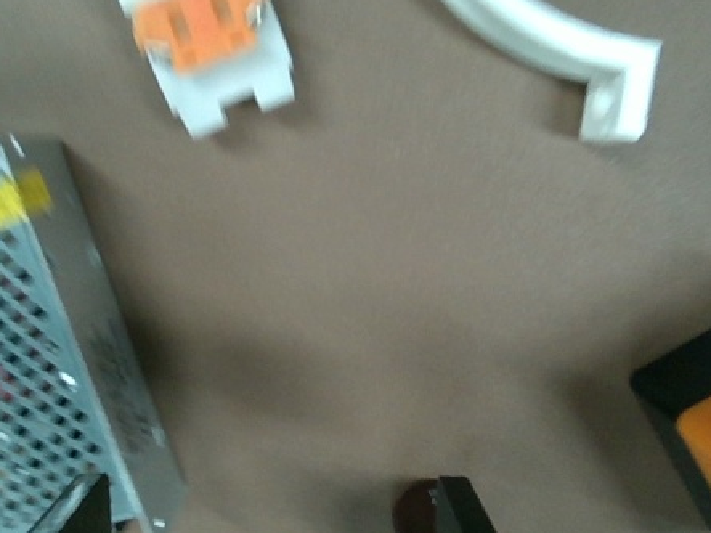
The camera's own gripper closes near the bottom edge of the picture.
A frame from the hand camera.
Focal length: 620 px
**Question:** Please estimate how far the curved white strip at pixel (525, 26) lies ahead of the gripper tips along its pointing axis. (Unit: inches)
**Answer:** approx. 0.3 in

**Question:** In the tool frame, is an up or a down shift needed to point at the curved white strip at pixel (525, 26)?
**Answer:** up

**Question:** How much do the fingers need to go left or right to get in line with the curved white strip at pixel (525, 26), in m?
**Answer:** 0.066 m right

